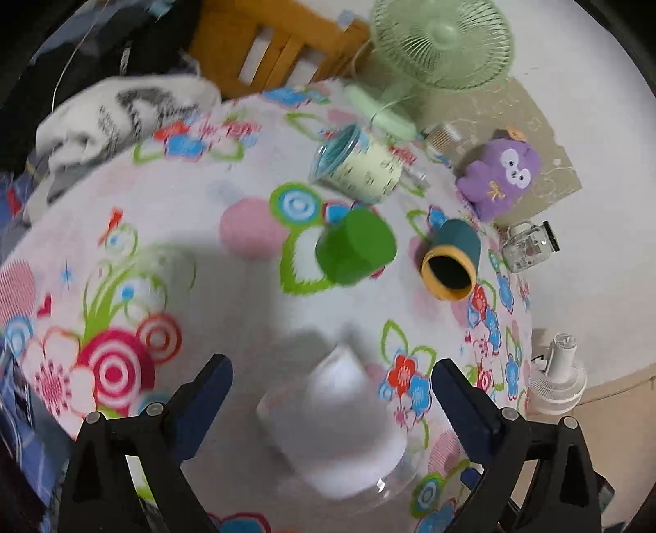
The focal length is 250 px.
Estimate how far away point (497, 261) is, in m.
0.45
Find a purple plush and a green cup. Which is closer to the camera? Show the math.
Purple plush: at (495, 180), depth ≈ 40.6 cm
Green cup: at (356, 247), depth ≈ 17.6 cm
Depths: 17.6 < 40.6
Closer to the camera: green cup
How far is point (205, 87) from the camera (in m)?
0.37
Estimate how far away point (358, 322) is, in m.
0.21
